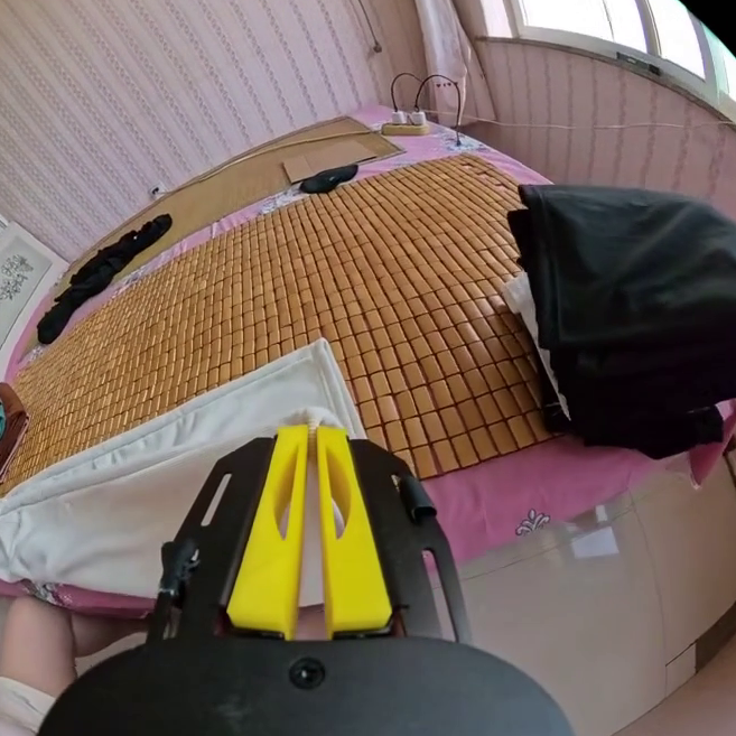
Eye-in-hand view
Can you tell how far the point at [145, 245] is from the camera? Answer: It's about 1004 mm away.
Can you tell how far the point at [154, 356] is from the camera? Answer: It's about 579 mm away.
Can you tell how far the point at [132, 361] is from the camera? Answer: It's about 593 mm away.
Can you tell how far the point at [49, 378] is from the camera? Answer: It's about 681 mm away.
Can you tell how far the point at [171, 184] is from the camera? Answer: It's about 1444 mm away.
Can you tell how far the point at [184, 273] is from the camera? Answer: It's about 753 mm away.
